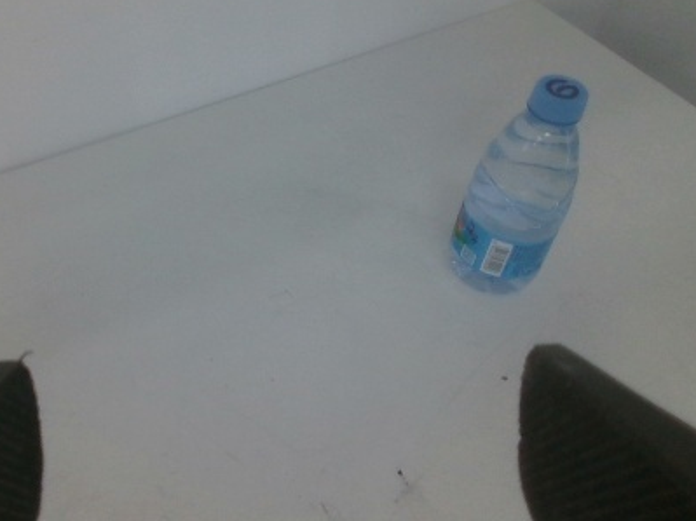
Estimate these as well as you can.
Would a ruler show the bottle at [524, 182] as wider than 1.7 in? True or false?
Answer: true
